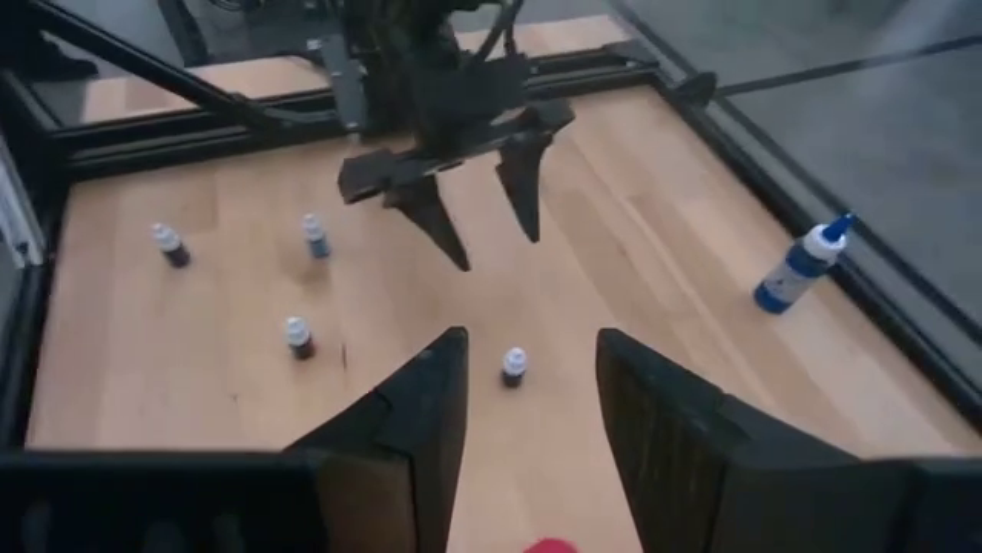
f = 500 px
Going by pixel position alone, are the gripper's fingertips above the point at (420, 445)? Yes.
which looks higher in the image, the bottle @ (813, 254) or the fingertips In the image, the bottle @ (813, 254) appears higher than the fingertips.
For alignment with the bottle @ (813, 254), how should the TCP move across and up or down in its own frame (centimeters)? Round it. It's 26 cm to the right and 7 cm down in the gripper's frame.
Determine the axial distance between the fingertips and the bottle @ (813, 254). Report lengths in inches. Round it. About 12 in.
